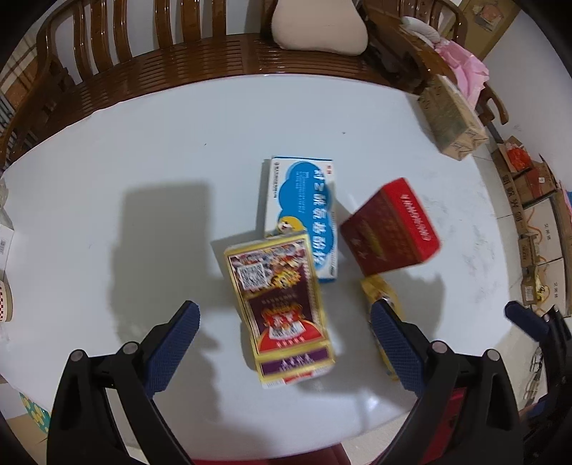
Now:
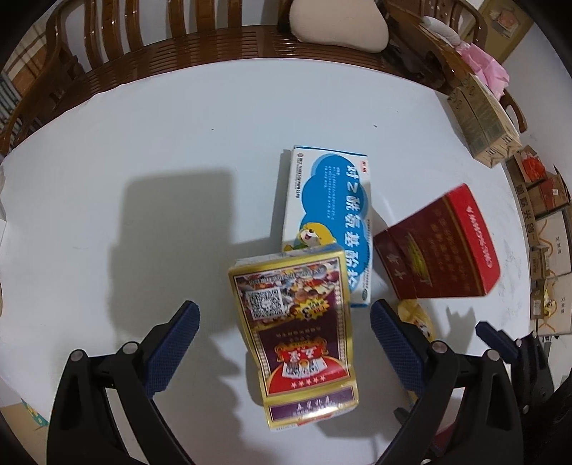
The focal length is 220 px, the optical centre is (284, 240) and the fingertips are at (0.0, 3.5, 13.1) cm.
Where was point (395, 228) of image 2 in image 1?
[354, 216]
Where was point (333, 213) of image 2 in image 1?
[303, 208]
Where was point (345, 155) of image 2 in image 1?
[313, 161]
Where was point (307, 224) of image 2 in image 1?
[283, 217]
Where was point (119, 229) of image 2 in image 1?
[119, 232]
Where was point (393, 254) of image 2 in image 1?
[355, 238]
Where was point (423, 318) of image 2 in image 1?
[387, 291]
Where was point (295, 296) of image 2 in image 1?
[274, 269]
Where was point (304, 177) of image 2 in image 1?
[280, 182]
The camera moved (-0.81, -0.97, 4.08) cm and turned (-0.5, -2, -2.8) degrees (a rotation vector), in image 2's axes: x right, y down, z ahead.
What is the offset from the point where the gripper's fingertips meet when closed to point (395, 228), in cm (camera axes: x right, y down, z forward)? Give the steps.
Match in image 1: (354, 216)
Lens distortion: too large to triangulate
Estimated depth ≈ 12.7 cm
Right of the camera ≈ 7.1 cm
Down from the camera ≈ -0.8 cm
From the fingertips = (right, down, depth) - fingertips = (7.1, -0.8, 12.7) - (0.0, 3.5, 13.1) = (7.1, -4.3, -0.4) cm
Is that point where the fingertips would close? no
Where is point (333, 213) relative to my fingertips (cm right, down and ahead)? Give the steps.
Match in image 1: (303, 208)
Lens distortion: small
Corrected for the turn = (303, 208) rotated by (0.5, 2, 2.8) degrees = (312, 207)
Shift in x = 312 - 333 = -21 px
Pixels from centre = 312 - 284 = 28 px
Depth = (focal length × move right - pixels from centre × move ahead) / shift = (220 × (-0.81) - 28 × 4.08) / (-21) = (-178.2 - 114.24) / (-21) = -292.44 / (-21) = 13.9 cm
Right of the camera = (x - centre x) × depth / focal length = (333 - 284) × 13.9 / 220 = 3.1 cm
Down from the camera = (y - centre y) × depth / focal length = (213 - 240) × 13.9 / 220 = -1.7 cm
From the fingertips = (right, down, depth) - fingertips = (3.1, -1.7, 13.9) - (0.0, 3.5, 13.1) = (3.1, -5.2, 0.8) cm
Is that point where the fingertips would close? no
